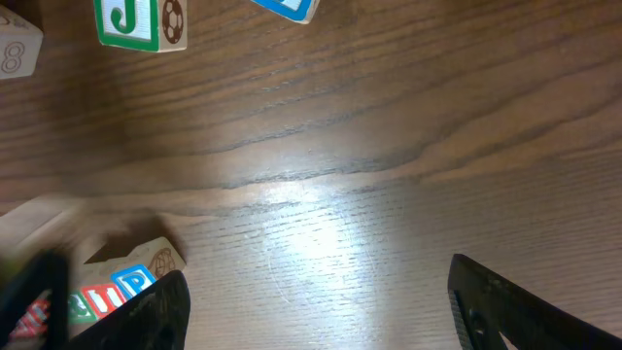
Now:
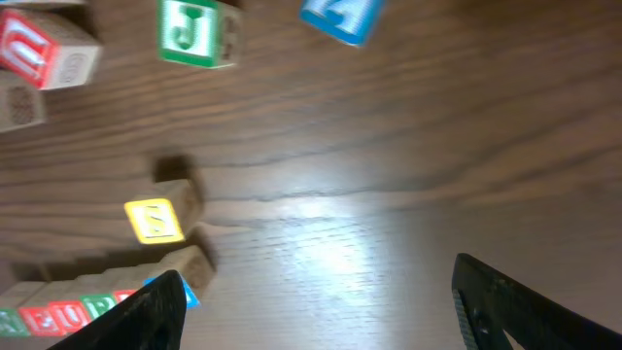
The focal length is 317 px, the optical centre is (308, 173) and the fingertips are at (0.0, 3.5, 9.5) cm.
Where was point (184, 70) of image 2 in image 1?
[135, 56]
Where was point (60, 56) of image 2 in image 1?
out of view
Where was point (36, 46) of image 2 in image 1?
out of view
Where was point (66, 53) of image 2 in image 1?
[3, 42]
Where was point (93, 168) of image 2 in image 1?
[52, 163]
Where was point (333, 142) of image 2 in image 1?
[294, 125]
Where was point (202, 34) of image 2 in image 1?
[144, 16]
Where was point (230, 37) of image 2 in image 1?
[176, 19]
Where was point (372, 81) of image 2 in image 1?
[327, 59]
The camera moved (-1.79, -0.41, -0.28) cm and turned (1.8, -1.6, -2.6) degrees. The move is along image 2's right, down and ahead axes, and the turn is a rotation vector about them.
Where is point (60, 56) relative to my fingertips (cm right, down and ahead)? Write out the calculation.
Same point in image 1: out of view, so can't triangulate
Estimated depth: about 16.5 cm
Right of the camera: about -13.1 cm
Down from the camera: about -6.2 cm
From the fingertips = (right, down, depth) - fingertips = (-13.1, -6.2, 16.5) - (0.0, 3.5, 9.5) = (-13.1, -9.7, 7.0) cm
Would the fingertips close on that exact spot? no
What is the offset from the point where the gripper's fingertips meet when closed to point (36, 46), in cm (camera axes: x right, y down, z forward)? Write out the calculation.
Same point in image 1: out of view, so can't triangulate
Estimated depth: about 16.2 cm
Right of the camera: about -14.1 cm
Down from the camera: about -6.6 cm
From the fingertips = (right, down, depth) - fingertips = (-14.1, -6.6, 16.2) - (0.0, 3.5, 9.5) = (-14.1, -10.1, 6.7) cm
Would the fingertips close on that exact spot? no
